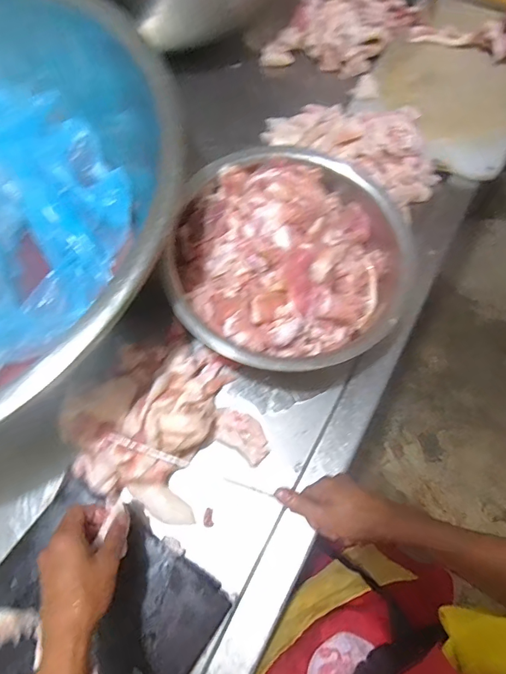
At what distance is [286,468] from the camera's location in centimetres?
59.4

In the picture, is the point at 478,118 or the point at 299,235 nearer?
the point at 299,235

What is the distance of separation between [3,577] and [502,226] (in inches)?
77.41

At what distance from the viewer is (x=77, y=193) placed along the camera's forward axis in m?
0.660

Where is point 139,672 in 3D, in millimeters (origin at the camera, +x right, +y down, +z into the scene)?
(-128, 375, 475)

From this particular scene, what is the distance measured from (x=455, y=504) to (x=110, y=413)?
127.2cm

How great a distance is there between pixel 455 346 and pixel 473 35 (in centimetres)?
104.0

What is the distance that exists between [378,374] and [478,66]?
696mm

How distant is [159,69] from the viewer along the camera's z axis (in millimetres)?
551

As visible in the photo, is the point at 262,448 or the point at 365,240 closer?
the point at 262,448

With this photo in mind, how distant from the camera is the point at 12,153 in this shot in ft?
2.297

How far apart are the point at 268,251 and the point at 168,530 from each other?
392mm

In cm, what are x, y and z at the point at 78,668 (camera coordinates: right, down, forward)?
(-14.3, 27.2, 34.8)

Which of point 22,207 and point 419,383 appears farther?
point 419,383

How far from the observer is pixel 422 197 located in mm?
755

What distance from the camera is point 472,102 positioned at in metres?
0.899

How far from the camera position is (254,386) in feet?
2.062

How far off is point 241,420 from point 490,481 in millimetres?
1219

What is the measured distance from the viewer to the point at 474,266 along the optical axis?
1690 mm

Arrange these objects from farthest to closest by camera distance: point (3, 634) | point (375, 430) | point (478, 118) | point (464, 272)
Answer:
point (464, 272) > point (375, 430) > point (478, 118) > point (3, 634)

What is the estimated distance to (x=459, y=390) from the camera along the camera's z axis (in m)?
1.550

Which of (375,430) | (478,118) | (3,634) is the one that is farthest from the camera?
(375,430)

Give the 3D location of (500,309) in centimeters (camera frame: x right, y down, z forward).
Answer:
(103.3, -11.5, 176.9)
